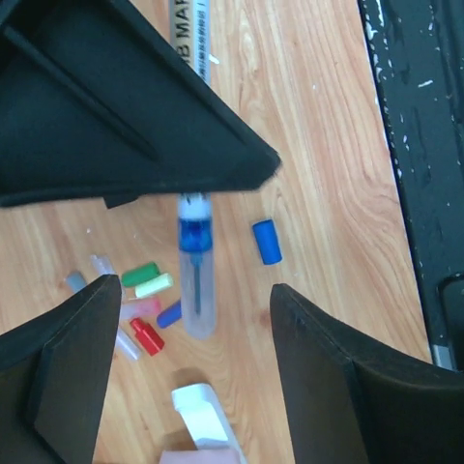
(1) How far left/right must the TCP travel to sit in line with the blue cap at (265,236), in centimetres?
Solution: The horizontal offset in the image from the tool tip to the blue cap at (265,236) is 5.0 centimetres right.
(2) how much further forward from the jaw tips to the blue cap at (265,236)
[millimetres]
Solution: Ignoring sideways offset, the blue cap at (265,236) is ahead of the fingertips along the tool axis by 116 millimetres.
